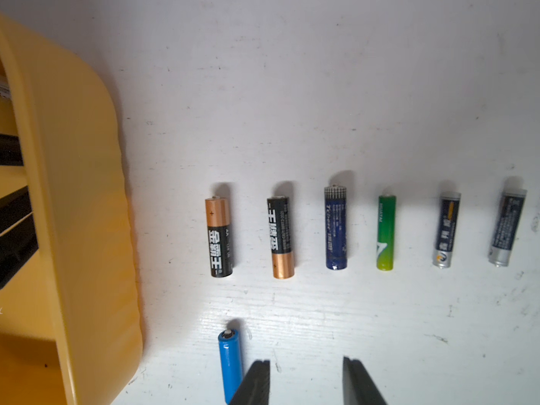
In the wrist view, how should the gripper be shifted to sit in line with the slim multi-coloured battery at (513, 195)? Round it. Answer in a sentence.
Go 5 inches right and 2 inches up.
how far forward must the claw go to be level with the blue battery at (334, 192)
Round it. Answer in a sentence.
I'd say 3 inches.
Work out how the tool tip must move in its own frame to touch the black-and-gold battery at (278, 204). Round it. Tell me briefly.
Should be 1 inch left, 1 inch up and 3 inches forward.
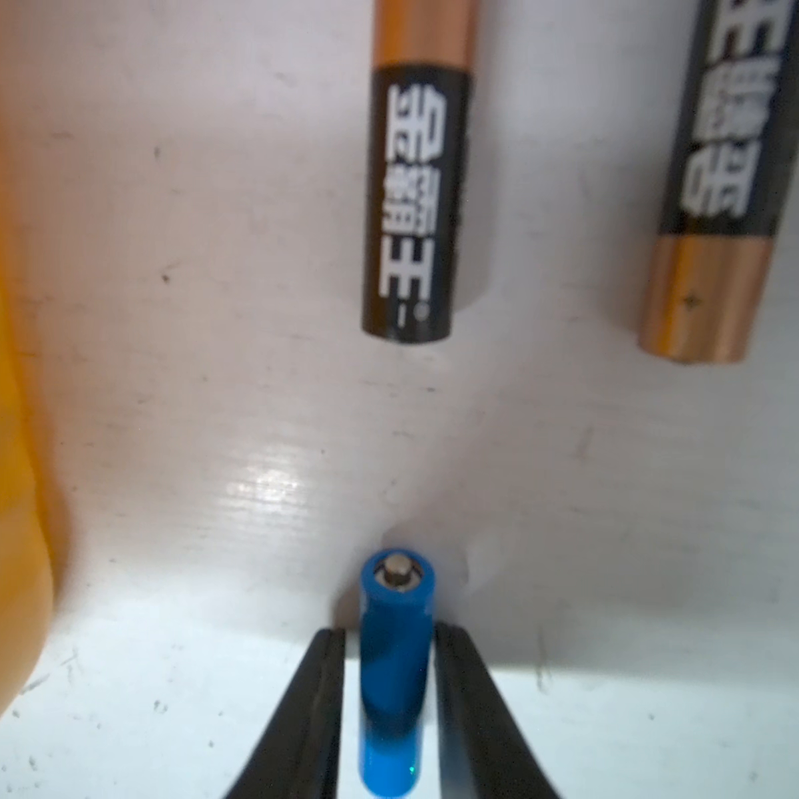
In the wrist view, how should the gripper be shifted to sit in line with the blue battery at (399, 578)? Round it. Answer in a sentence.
Go 0 inches right and 1 inch up.
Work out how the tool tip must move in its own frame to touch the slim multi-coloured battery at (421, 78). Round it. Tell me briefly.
Should be 0 inches right, 4 inches up and 0 inches forward.
